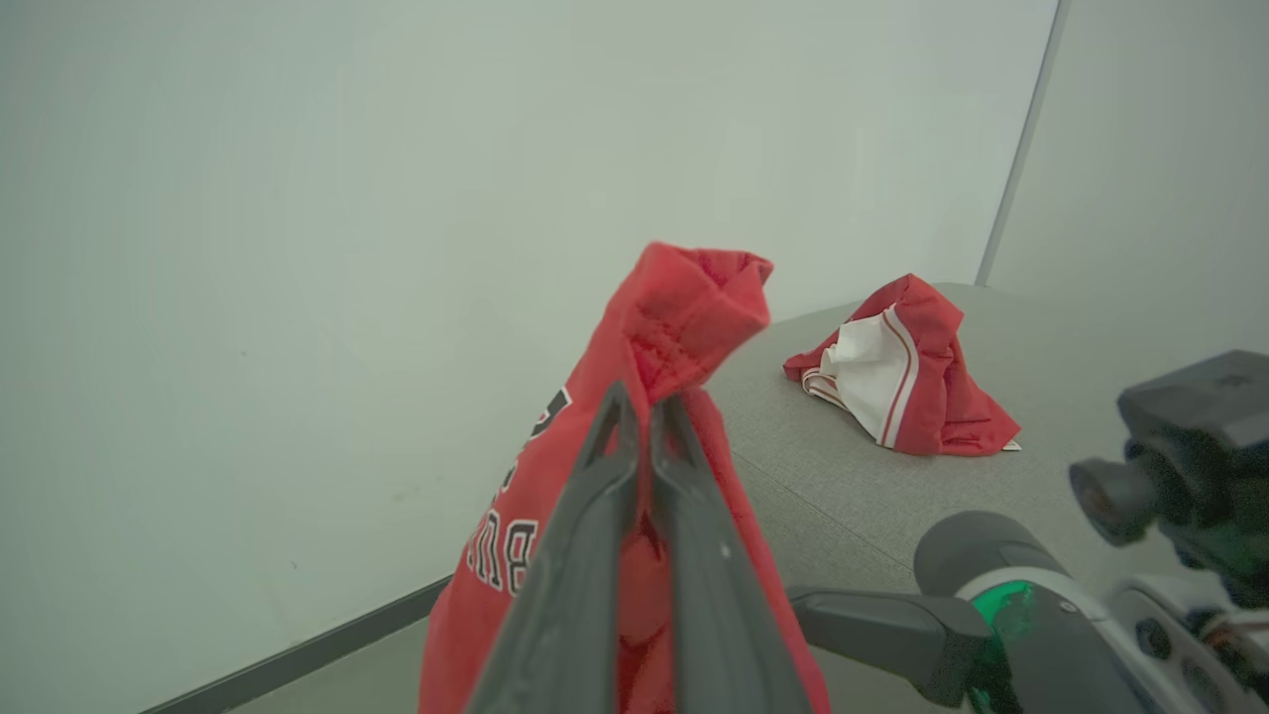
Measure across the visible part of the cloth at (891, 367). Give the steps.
Actual span ~ 17.7 cm
Edge pixels: (851, 315), (958, 454)
Span in the image = sqrt((958 - 851)**2 + (454 - 315)**2) = 175 px
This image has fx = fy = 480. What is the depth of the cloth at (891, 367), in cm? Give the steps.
Distance from the camera = focal length * actual span / span in the image = 480 * 17.7 / 175 = 48.5 cm
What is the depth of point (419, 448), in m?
0.583
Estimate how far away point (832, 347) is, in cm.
52.5
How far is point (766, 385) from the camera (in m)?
0.605
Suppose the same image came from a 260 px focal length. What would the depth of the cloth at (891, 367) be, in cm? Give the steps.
Distance from the camera = focal length * actual span / span in the image = 260 * 17.7 / 175 = 26.3 cm
